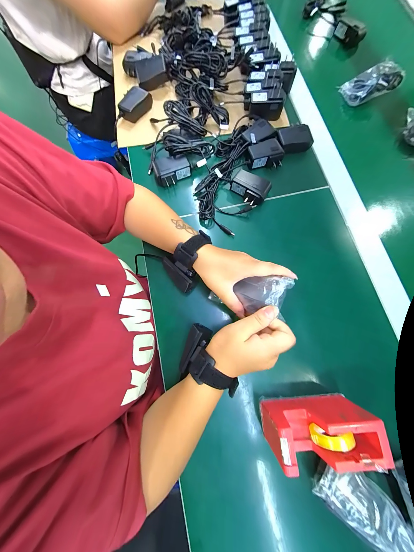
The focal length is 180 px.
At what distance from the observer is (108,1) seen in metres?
0.414

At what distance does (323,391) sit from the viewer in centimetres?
29.2

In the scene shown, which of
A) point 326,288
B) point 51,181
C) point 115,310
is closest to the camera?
point 51,181

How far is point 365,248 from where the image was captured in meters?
0.341

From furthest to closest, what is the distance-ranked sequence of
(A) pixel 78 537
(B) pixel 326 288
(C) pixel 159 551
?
(C) pixel 159 551, (B) pixel 326 288, (A) pixel 78 537

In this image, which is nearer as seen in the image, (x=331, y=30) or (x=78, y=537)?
(x=78, y=537)

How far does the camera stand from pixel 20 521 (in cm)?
11.4

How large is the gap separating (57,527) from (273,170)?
0.538 metres

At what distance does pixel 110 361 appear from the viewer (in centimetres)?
20.6

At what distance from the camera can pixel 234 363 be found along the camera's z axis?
0.213 metres

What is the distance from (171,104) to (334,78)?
565 mm

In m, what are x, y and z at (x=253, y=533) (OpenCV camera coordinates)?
(0.073, 0.403, 0.285)

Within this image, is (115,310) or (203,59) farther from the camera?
(203,59)

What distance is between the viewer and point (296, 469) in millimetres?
207

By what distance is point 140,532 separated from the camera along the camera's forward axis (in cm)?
45.1

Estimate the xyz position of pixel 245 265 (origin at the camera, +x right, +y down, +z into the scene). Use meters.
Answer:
(0.053, -0.014, 0.246)

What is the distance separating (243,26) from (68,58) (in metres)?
0.498

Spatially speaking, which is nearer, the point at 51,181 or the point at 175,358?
the point at 51,181

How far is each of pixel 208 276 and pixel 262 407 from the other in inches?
8.65

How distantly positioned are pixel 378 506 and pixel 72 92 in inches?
45.40

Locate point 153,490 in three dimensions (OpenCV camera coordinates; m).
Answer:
(-0.061, 0.246, 0.209)

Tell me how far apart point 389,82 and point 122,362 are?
2.513ft

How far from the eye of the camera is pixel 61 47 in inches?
19.83
